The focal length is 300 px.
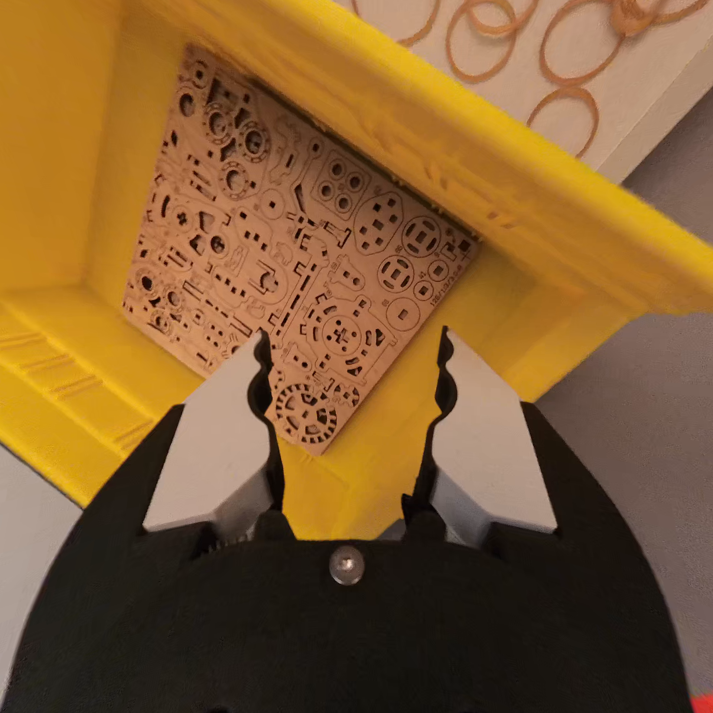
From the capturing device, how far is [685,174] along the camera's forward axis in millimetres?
121

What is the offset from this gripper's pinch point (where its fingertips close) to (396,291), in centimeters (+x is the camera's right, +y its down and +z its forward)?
(2.2, -2.0, 0.8)

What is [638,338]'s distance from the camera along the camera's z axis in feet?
0.47

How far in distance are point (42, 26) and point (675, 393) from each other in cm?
35.2

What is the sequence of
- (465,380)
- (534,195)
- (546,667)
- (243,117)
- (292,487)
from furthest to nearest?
1. (292,487)
2. (243,117)
3. (465,380)
4. (534,195)
5. (546,667)

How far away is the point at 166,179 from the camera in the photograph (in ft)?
0.59

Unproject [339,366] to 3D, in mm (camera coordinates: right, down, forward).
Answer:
(-10, 6, 184)

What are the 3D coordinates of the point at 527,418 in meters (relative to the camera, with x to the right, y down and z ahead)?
(0.048, 0.017, 0.083)

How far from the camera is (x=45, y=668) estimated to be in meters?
0.04

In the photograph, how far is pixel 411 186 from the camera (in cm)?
14.2

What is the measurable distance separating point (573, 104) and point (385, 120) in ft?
0.34

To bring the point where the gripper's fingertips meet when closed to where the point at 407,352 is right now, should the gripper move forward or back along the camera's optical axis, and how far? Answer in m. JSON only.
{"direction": "forward", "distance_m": 0.023}

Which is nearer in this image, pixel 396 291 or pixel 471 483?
pixel 471 483

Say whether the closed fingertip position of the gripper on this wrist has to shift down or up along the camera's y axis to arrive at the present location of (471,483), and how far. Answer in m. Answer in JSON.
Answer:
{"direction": "down", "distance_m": 0.043}

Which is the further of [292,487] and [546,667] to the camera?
[292,487]

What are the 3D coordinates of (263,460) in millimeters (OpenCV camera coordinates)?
(-22, 25, 72)

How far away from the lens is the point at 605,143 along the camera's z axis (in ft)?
0.41

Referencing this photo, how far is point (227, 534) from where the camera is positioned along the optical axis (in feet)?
0.21

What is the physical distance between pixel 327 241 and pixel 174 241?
0.10 m

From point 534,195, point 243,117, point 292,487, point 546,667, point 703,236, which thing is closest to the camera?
point 546,667

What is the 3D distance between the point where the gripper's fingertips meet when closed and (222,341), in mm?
105

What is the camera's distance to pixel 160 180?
18.1 cm

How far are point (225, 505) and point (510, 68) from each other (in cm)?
18.8

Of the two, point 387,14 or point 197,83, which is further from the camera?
point 197,83

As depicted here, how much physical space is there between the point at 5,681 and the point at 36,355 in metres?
0.91

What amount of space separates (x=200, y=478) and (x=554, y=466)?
0.08 meters

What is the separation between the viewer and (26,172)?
168 millimetres
